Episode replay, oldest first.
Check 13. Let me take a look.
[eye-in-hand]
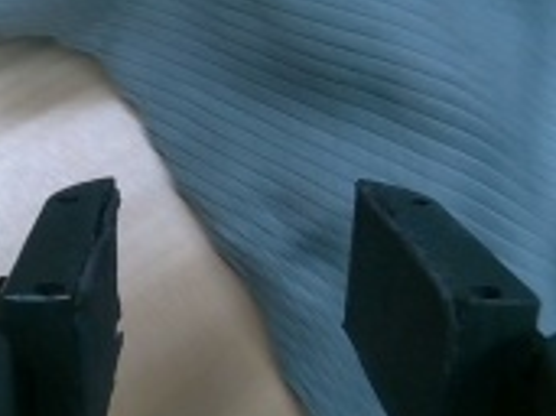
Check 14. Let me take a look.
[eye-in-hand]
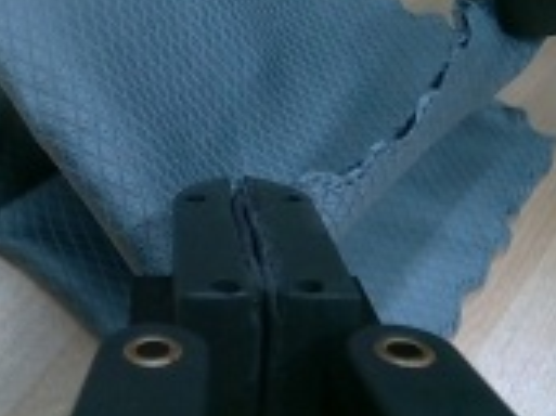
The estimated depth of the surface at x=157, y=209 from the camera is 10.2cm.
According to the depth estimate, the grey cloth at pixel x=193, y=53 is 11.9cm from the camera.
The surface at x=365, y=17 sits 16.3cm from the camera.
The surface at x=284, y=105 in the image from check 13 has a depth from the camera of 13.2cm.
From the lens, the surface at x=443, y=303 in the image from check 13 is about 7.6cm away.
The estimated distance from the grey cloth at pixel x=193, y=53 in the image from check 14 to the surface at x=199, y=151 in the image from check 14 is 1.7cm.
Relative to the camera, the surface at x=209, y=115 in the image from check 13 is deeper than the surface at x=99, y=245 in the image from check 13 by 5.8cm.
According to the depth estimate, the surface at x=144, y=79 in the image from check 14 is 10.8cm from the camera.
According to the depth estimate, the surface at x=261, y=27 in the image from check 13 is 13.3cm from the camera.
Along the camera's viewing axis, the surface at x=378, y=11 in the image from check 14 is 16.8cm out.
